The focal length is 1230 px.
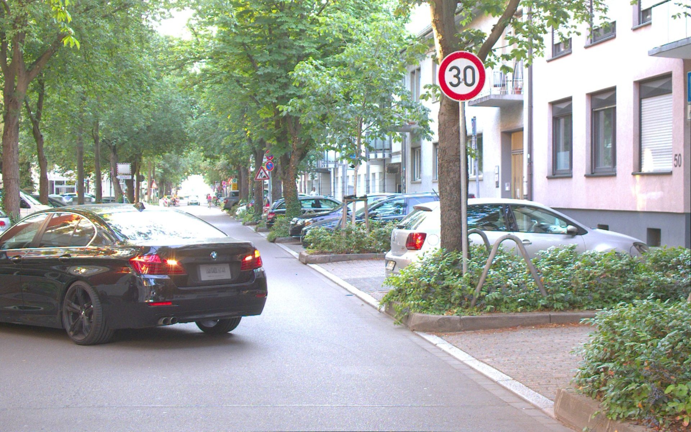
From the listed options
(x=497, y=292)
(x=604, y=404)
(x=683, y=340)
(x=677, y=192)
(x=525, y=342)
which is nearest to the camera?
(x=683, y=340)

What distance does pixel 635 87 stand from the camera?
26.3m

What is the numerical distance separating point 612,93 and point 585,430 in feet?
69.4

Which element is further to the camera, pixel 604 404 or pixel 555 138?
pixel 555 138

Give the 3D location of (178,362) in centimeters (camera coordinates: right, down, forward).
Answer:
(-149, 136, 1122)

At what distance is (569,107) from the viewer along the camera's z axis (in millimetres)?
31395

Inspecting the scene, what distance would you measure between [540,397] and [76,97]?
123 ft

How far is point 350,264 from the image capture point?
1068 inches

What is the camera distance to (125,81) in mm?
44916

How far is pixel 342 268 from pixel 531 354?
555 inches

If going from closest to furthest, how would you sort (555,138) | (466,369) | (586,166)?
(466,369), (586,166), (555,138)

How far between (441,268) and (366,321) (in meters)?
1.17

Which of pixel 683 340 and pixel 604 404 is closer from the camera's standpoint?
pixel 683 340

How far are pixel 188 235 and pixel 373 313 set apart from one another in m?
4.01

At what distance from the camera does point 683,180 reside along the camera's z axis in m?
23.6

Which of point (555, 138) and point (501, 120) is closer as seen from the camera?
point (555, 138)

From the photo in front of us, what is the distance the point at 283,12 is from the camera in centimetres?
3974

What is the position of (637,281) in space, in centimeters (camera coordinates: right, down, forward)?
(360, 85, 1507)

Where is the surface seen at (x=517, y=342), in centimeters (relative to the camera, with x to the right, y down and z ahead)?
(184, 137, 1298)

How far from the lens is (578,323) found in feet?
45.6

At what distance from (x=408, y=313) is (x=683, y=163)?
10841 millimetres

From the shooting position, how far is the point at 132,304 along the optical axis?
39.4ft

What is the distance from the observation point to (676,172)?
2435 centimetres
